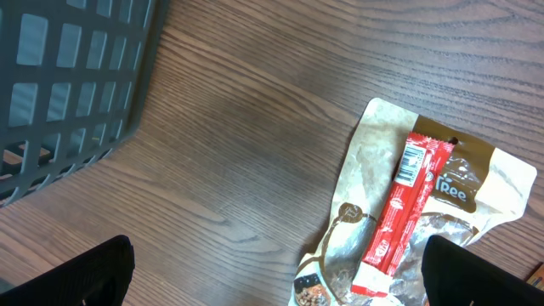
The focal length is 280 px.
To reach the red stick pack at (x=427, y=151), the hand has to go right.
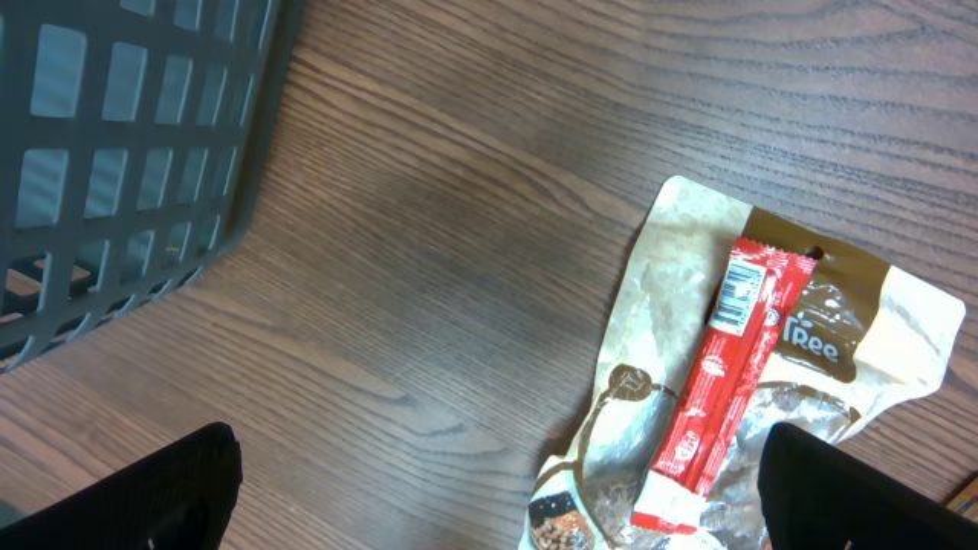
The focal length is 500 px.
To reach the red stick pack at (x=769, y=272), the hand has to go right.
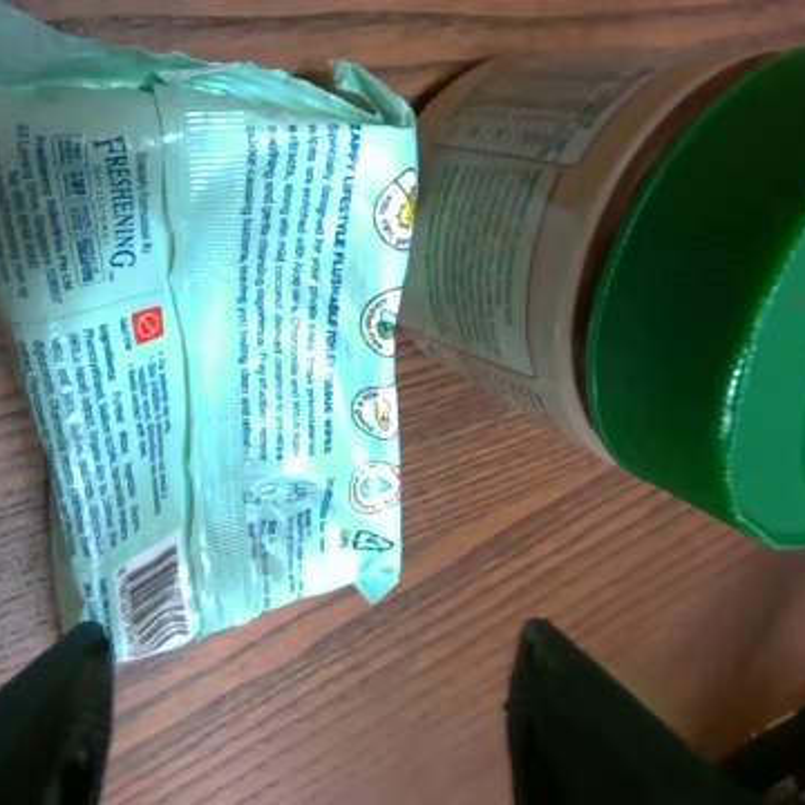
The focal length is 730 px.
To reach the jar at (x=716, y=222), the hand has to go right.
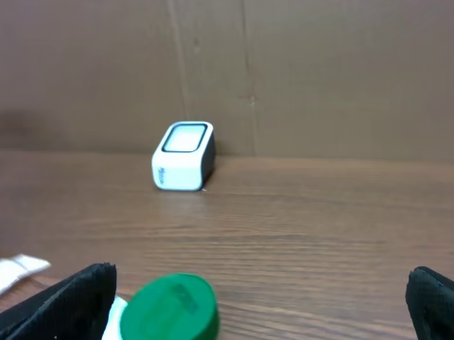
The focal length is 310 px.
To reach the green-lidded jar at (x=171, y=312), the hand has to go left.
